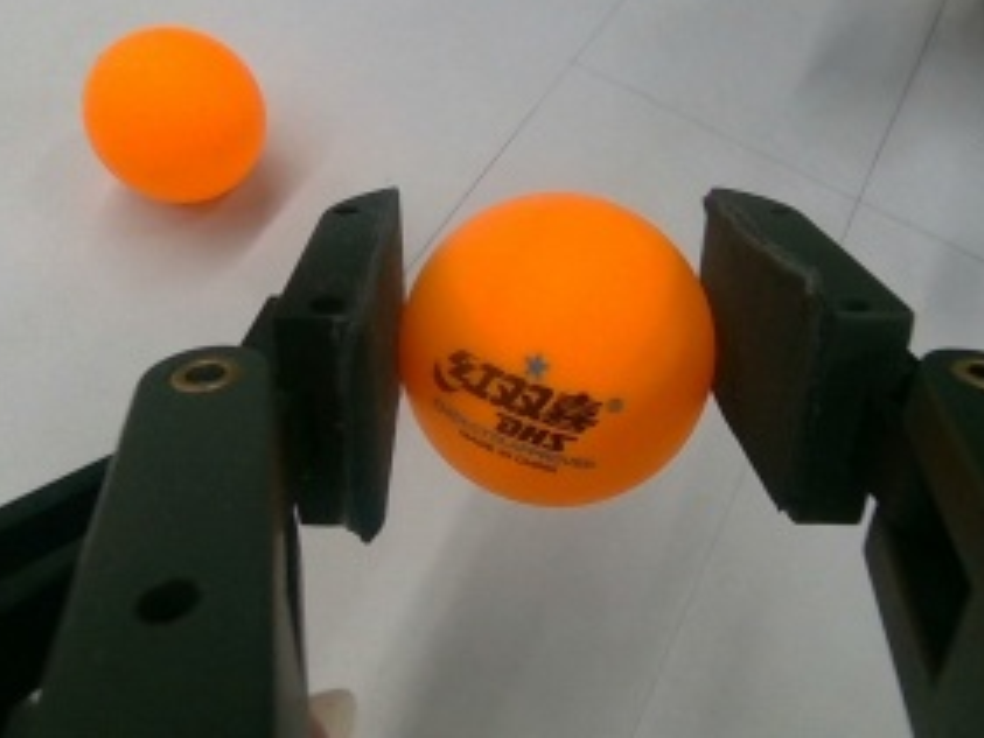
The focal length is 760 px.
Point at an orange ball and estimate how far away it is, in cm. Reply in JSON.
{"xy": [558, 334], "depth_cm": 9.7}
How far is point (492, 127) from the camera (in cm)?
21.4
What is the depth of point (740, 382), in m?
0.103
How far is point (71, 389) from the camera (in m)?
0.164
